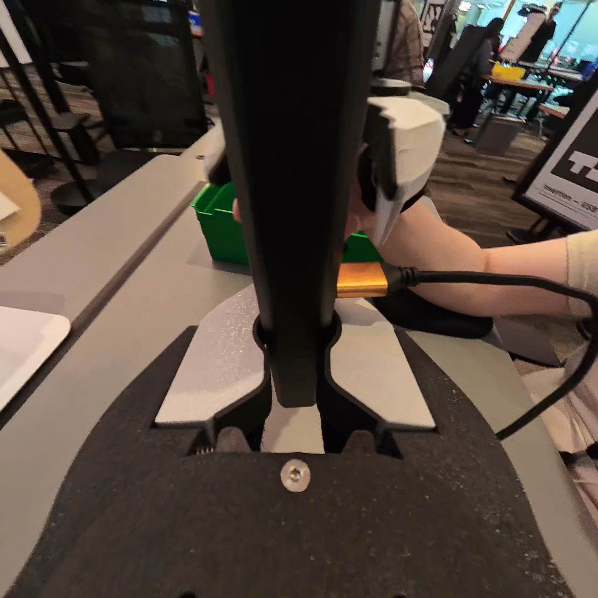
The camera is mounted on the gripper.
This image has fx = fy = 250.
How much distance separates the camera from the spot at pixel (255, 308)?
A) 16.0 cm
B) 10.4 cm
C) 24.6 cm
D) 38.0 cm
B
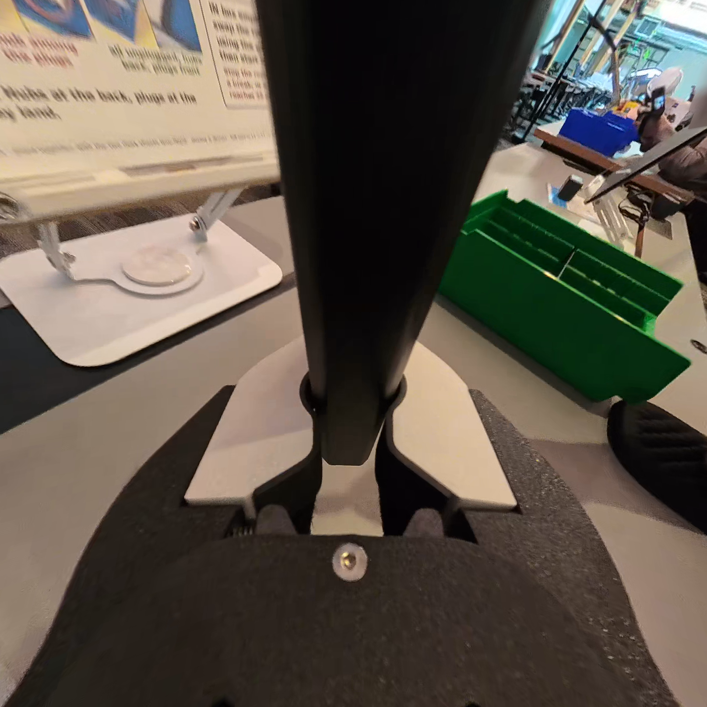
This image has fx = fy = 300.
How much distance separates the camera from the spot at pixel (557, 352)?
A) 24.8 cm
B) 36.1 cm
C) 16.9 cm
B
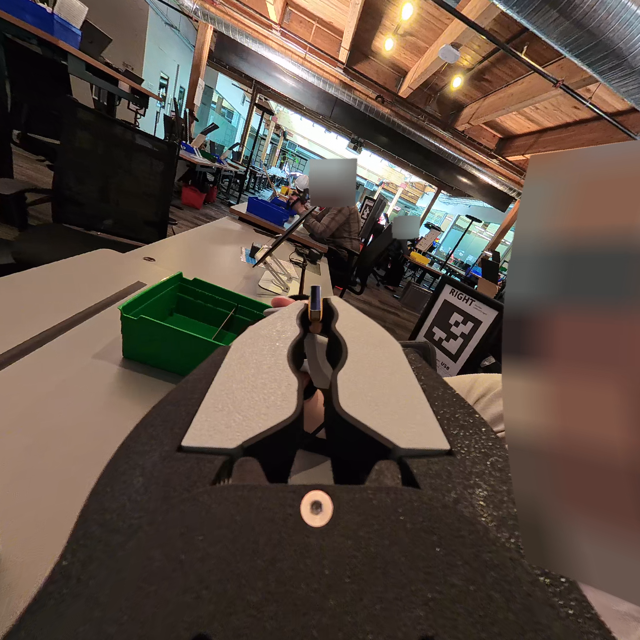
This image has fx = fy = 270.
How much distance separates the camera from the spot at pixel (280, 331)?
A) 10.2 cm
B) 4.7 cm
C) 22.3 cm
A
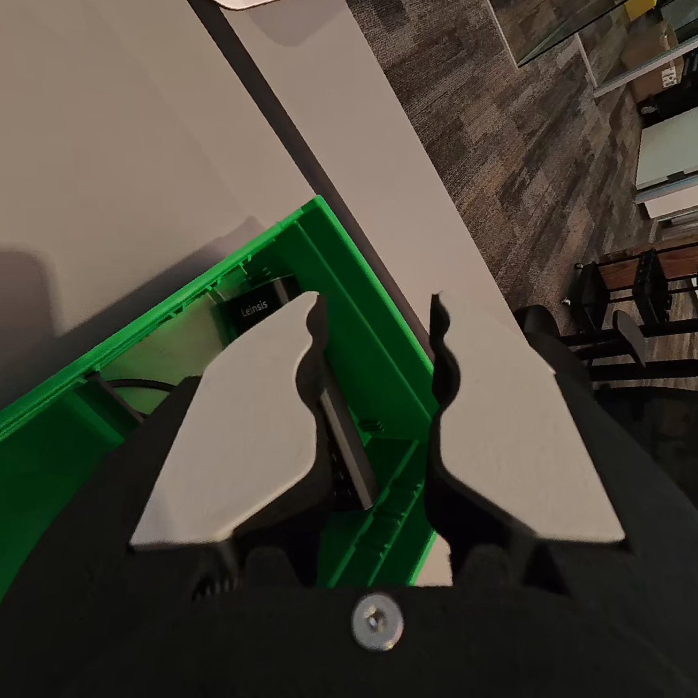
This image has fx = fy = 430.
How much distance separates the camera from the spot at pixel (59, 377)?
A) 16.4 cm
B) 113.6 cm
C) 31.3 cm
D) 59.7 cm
A
